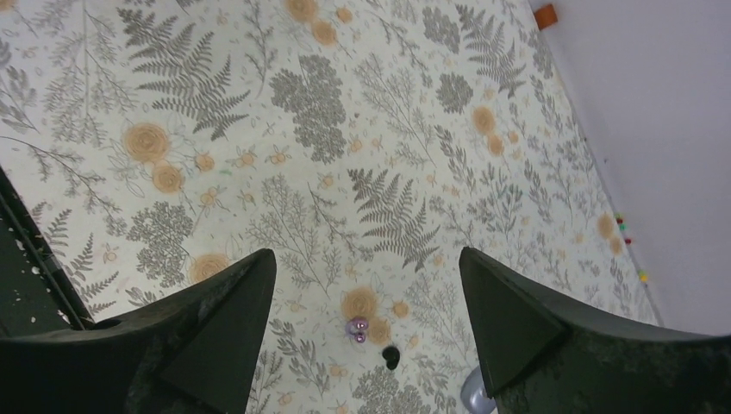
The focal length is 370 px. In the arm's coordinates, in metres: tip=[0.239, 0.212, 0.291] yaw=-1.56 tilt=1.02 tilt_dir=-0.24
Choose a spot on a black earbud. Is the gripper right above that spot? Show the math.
Black earbud: at (391, 355)
Spot straight below the gripper: (272, 251)
Offset right in the picture ≈ 0.144 m
Offset up in the picture ≈ -0.128 m
Picture right, in the arm's axes = (cos(yaw), sin(yaw)) = (cos(-1.56), sin(-1.56)) = (0.011, -1.000)
Picture up, in the arm's axes = (-sin(yaw), cos(yaw)) = (1.000, 0.011)
Move = offset right * picture right + offset up * picture up = 0.144 * (0.011, -1.000) + (-0.128) * (1.000, 0.011) = (-0.126, -0.145) m
Target = tip + move = (0.239, 0.212) + (-0.126, -0.145) = (0.113, 0.067) m
Distance to move = sqrt((-0.126)^2 + (-0.145)^2) = 0.192 m
Lined up (within 0.02 m)? 0.192 >= 0.02, so no
